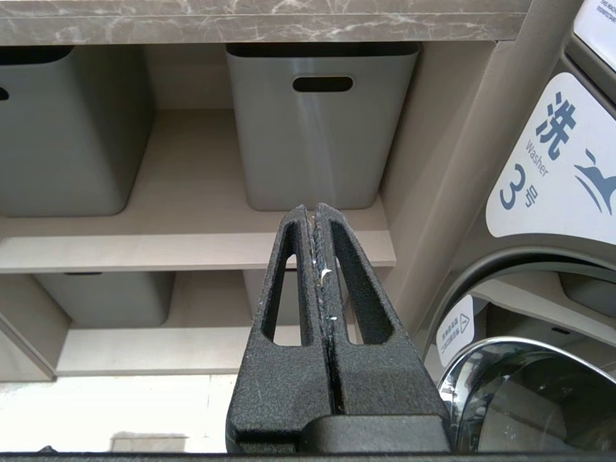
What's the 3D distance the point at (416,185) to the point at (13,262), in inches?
25.1 in

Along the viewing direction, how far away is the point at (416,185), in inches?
22.8 in

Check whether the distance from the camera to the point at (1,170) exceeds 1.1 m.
no

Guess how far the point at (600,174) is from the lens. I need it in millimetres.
263 mm

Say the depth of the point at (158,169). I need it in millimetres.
798 mm

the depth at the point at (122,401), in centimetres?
91.7 cm

